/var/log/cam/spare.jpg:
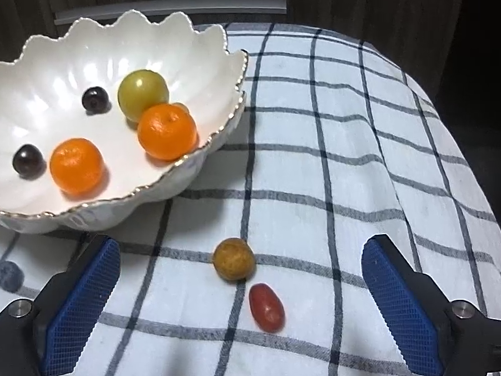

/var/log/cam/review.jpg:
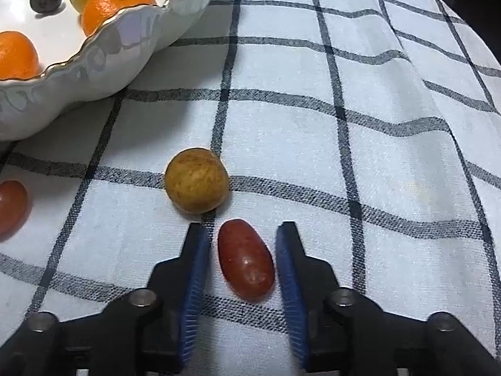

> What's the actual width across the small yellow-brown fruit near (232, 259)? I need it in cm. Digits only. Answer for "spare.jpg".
2.5
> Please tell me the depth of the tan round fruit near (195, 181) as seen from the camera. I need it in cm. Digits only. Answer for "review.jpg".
12.4
